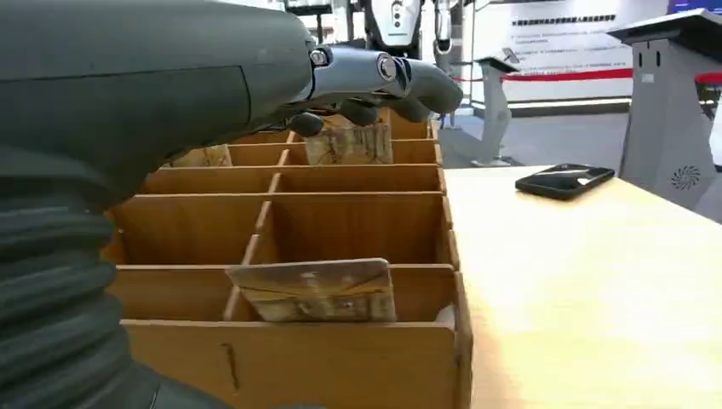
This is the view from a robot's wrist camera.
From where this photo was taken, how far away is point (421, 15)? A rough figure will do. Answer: 2.26 meters.
